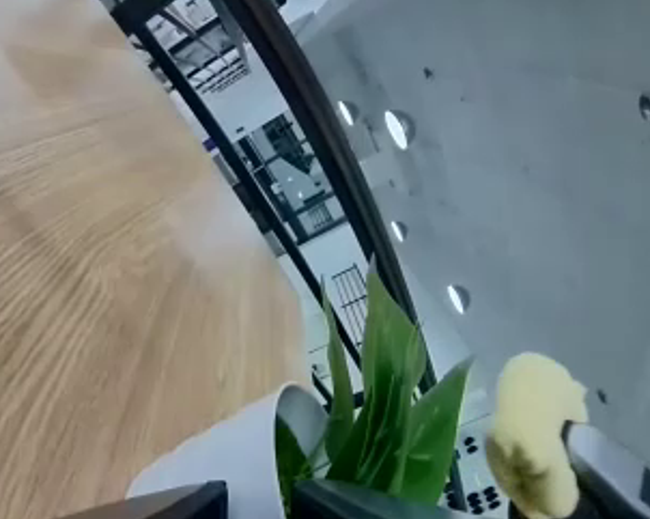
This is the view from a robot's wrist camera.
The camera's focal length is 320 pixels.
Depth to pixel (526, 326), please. 512.9 cm
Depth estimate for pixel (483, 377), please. 568.1 cm
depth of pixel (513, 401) 14.3 cm
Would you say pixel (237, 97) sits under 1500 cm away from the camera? Yes
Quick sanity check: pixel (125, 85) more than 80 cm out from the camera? No
